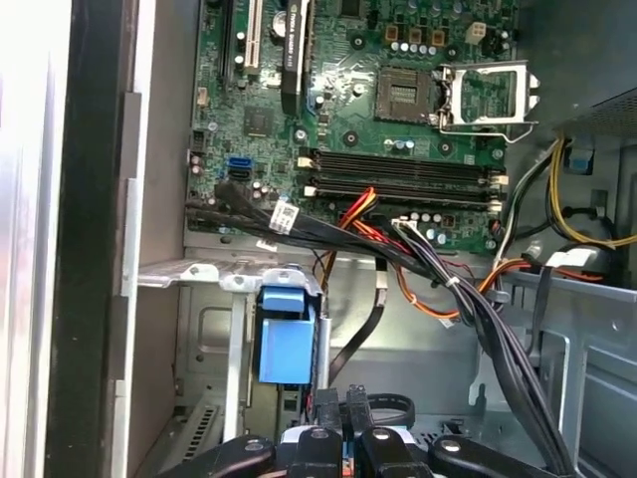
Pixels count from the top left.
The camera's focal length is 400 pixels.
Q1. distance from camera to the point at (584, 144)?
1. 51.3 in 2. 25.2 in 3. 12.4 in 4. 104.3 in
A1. 3

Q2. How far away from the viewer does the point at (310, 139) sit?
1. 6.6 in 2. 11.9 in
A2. 2

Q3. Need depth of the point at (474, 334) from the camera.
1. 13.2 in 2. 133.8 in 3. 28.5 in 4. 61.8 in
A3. 1

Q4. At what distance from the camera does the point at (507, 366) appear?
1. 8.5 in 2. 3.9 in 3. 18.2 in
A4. 1

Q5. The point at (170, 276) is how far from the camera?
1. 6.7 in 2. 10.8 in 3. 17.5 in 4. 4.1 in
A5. 1

